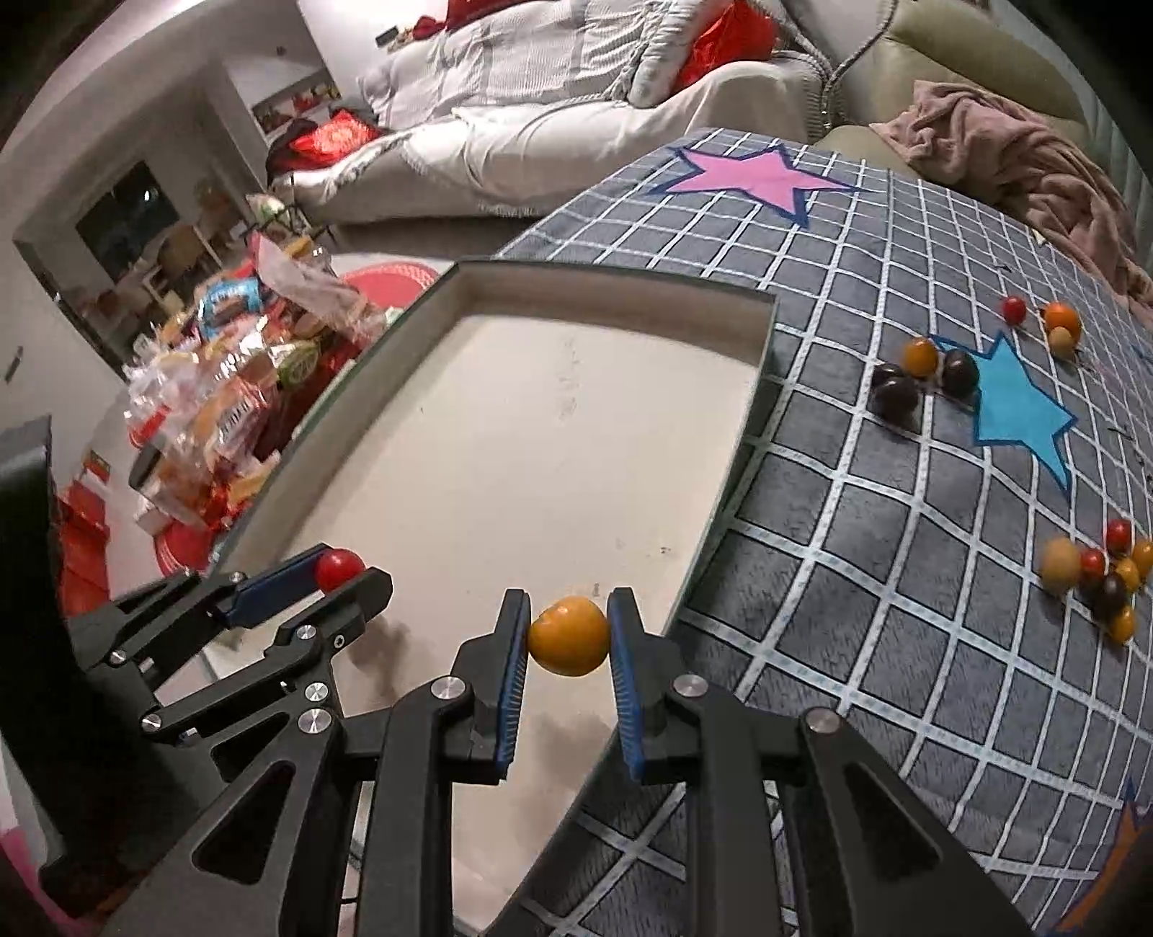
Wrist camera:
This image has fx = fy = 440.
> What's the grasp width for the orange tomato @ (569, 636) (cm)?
2 centimetres
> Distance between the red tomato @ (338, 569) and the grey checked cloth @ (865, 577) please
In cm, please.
21 centimetres
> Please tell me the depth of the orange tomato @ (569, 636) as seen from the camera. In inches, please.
4 inches
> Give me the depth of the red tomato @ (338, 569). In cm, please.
16 centimetres
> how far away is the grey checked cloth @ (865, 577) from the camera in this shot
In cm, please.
14 centimetres
